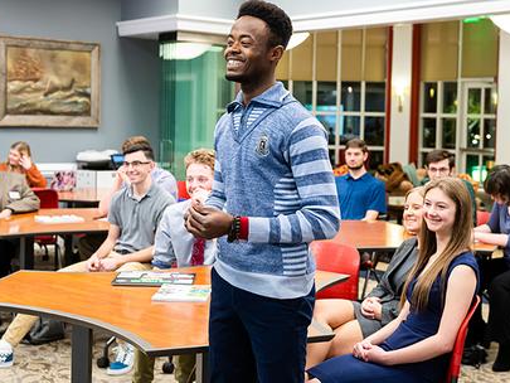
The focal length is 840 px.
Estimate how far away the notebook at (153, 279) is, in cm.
373.2
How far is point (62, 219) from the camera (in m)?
6.258
